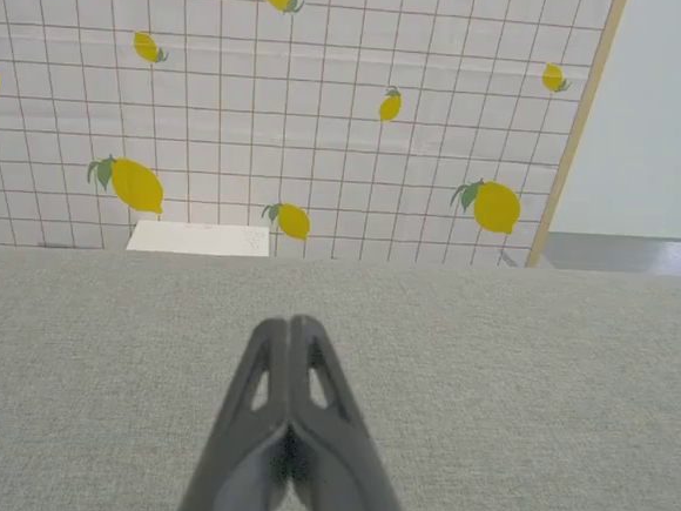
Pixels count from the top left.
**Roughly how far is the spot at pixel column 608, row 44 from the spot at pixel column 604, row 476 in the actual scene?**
About 30.9 inches

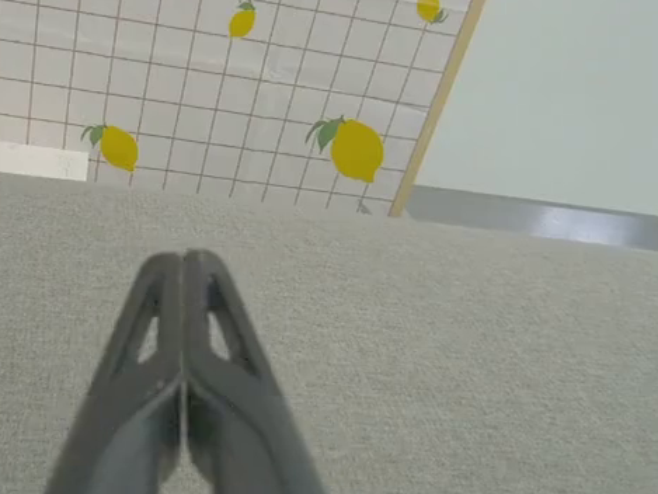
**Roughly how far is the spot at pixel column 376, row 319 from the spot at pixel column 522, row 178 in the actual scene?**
About 41.1 inches

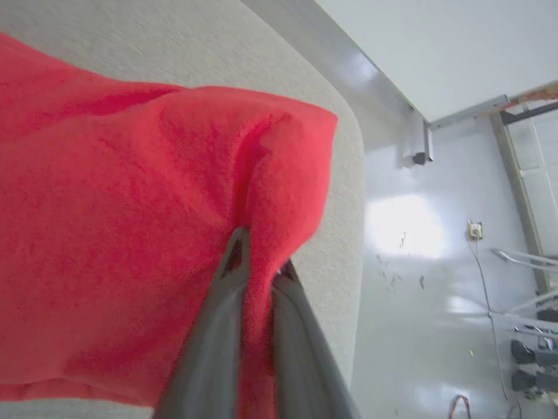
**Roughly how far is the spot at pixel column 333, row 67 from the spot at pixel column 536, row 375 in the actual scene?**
About 99.2 inches

